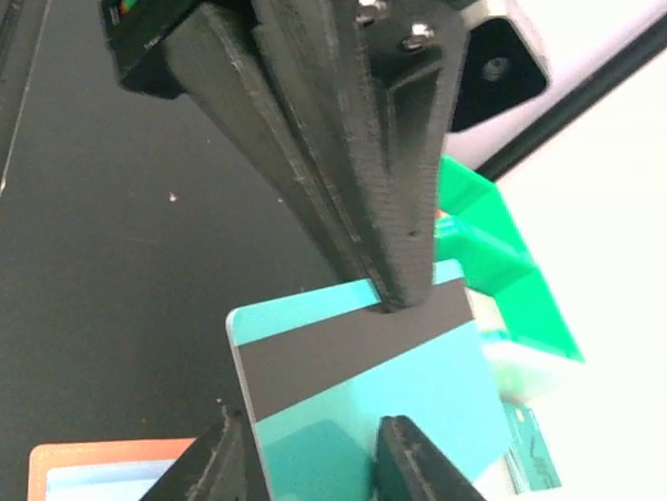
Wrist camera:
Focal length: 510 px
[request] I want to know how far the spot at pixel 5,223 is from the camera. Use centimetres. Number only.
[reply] 26.9
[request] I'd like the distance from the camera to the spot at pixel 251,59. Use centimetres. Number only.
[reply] 11.0
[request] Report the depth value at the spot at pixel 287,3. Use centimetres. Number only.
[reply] 9.7
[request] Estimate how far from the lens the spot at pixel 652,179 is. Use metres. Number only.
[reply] 0.705
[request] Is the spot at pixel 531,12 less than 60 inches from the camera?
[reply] Yes
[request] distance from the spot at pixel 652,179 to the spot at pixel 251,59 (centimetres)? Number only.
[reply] 74.5
